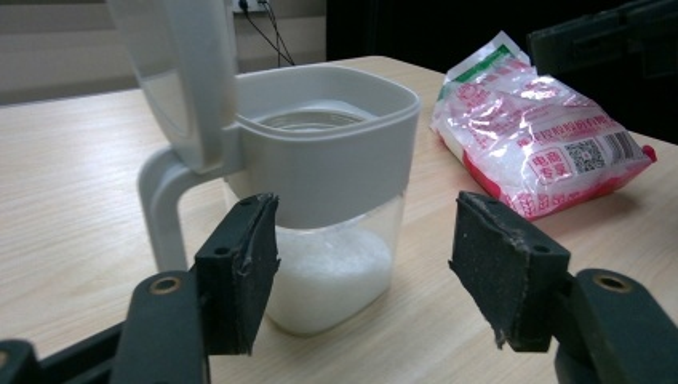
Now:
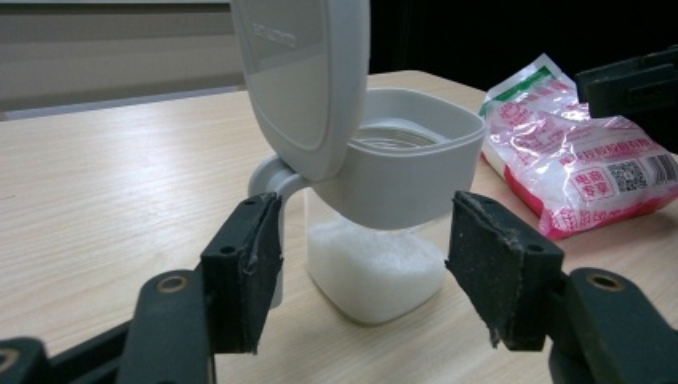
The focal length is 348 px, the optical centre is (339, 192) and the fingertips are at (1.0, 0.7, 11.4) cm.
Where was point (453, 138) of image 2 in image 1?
[381, 116]
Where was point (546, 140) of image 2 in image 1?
[503, 121]
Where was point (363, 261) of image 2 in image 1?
[286, 266]
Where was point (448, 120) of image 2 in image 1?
[380, 97]
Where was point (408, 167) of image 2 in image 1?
[325, 152]
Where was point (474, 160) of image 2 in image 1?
[411, 141]
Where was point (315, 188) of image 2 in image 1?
[229, 183]
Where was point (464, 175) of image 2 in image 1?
[399, 158]
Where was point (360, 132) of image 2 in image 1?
[288, 116]
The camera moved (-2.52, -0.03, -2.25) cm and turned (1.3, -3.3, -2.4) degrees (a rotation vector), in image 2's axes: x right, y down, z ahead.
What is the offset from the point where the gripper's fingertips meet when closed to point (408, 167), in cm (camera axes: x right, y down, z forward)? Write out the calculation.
Same point in image 1: (325, 152)
Lens distortion: small
Corrected for the turn = (325, 152) rotated by (-1.3, 3.3, 2.4) degrees = (347, 160)
Parallax in x = 347 - 408 = -61 px
Pixels from centre = 347 - 339 = 8 px
Depth = (focal length * move right - pixels from centre * move ahead) / parallax = (348 * (-2.52) - 8 * (-2.25)) / (-61) = (-876.96 - (-18)) / (-61) = -858.96 / (-61) = 14.1 cm
Right of the camera = (x - centre x) * depth / focal length = (408 - 339) * 14.1 / 348 = 2.8 cm
Down from the camera = (y - centre y) * depth / focal length = (167 - 192) * 14.1 / 348 = -1.0 cm
Offset = (right, down, depth) - fingertips = (2.8, -1.0, 14.1) - (1.0, 0.7, 11.4) = (1.8, -1.7, 2.7) cm
Between the fingers? no
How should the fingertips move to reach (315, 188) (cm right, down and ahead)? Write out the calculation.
Same point in image 1: (229, 183)
Lens distortion: small
Corrected for the turn = (229, 183) rotated by (-1.3, 3.3, 2.4) degrees = (251, 187)
Parallax in x = 251 - 315 = -64 px
Pixels from centre = 251 - 339 = -88 px
Depth = (focal length * move right - pixels from centre * move ahead) / parallax = (348 * (-2.52) - (-88) * (-2.25)) / (-64) = (-876.96 - 198) / (-64) = -1074.96 / (-64) = 16.8 cm
Right of the camera = (x - centre x) * depth / focal length = (315 - 339) * 16.8 / 348 = -1.2 cm
Down from the camera = (y - centre y) * depth / focal length = (188 - 192) * 16.8 / 348 = -0.2 cm
Offset = (right, down, depth) - fingertips = (-1.2, -0.2, 16.8) - (1.0, 0.7, 11.4) = (-2.2, -0.9, 5.4) cm
Between the fingers? no
